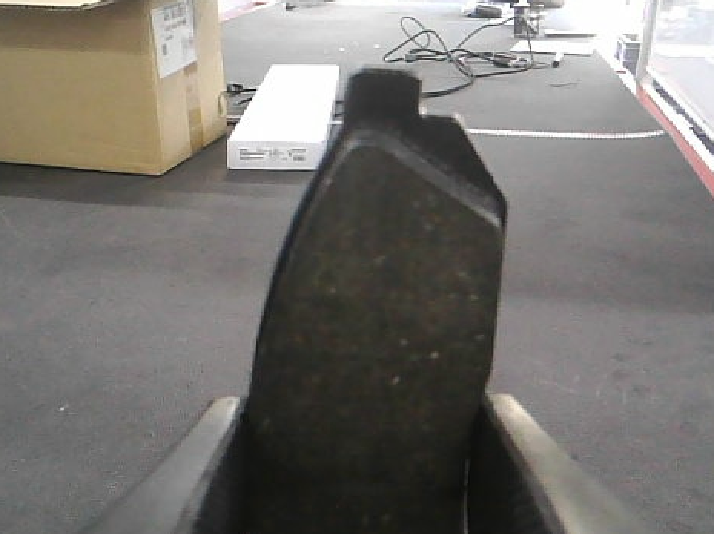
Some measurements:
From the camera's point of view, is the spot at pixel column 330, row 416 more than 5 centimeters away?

Yes

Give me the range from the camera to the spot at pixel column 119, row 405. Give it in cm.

Roughly 58.1 centimeters from the viewpoint.

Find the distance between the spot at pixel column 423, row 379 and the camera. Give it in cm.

11.5 centimeters from the camera.

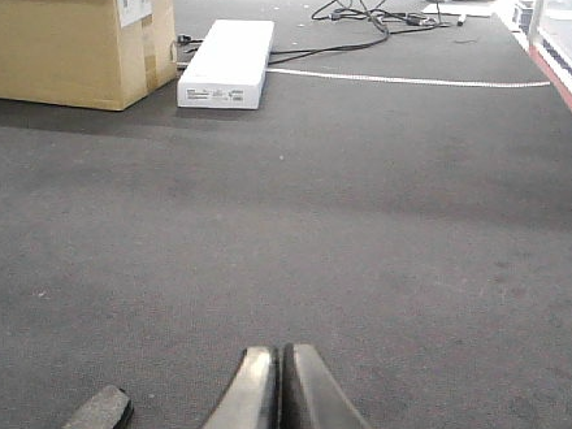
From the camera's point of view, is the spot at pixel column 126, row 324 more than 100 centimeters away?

No

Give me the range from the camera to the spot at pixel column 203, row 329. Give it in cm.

Roughly 54.5 centimeters from the viewpoint.

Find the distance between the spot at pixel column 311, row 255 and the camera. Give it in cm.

66.4 centimeters from the camera.

